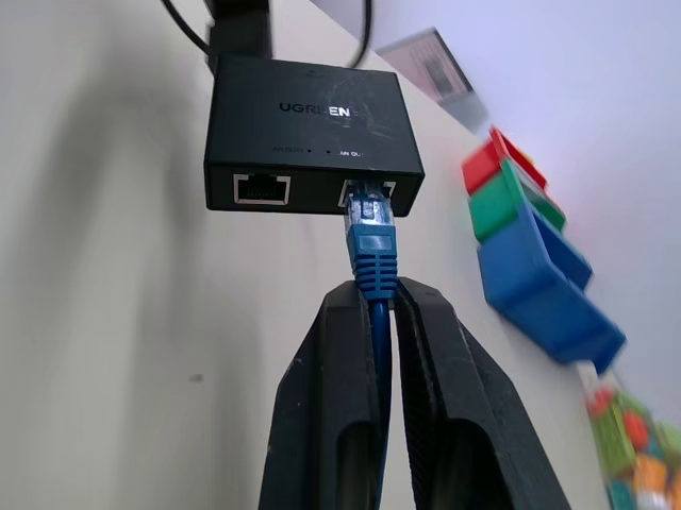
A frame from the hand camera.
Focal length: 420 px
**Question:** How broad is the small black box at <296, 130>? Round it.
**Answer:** Looks like 6 centimetres.

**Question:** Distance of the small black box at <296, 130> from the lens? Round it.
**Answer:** I'd say 12 centimetres.

